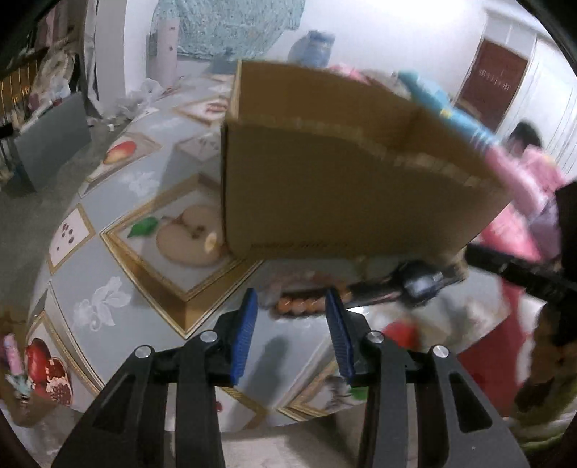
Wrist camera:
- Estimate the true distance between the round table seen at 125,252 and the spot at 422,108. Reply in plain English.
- The segment joining the round table seen at 125,252 and the spot at 422,108 has a length of 43.4 centimetres.
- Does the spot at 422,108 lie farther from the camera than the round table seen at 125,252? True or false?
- True.
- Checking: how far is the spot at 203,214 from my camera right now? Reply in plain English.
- The distance from the camera to the spot at 203,214 comes out to 19.2 centimetres.
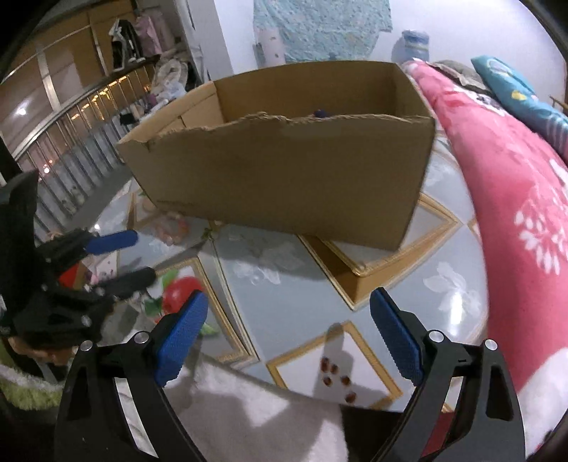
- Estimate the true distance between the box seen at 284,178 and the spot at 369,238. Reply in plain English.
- The segment joining the box seen at 284,178 and the spot at 369,238 has a length of 8.1 centimetres.
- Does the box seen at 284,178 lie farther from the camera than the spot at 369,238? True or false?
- False.
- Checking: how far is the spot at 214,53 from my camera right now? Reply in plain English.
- The distance from the camera to the spot at 214,53 comes out to 133.4 centimetres.
